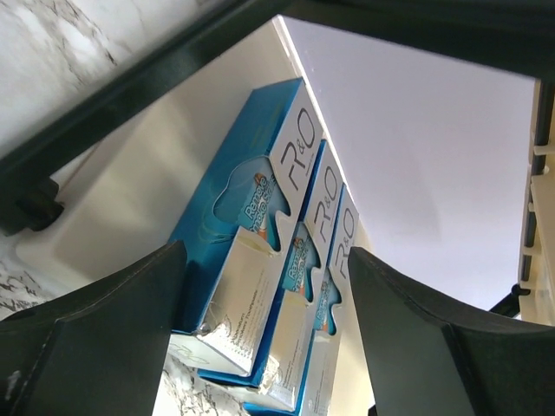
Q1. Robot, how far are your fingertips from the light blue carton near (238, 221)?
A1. about 2.7 cm

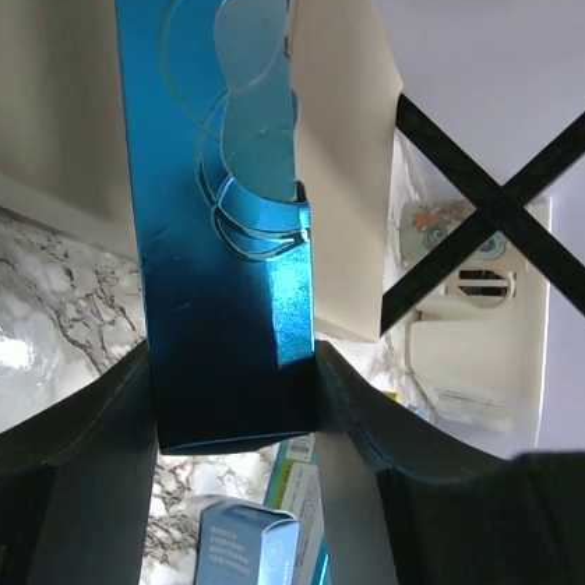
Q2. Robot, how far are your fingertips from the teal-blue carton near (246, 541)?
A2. about 14.8 cm

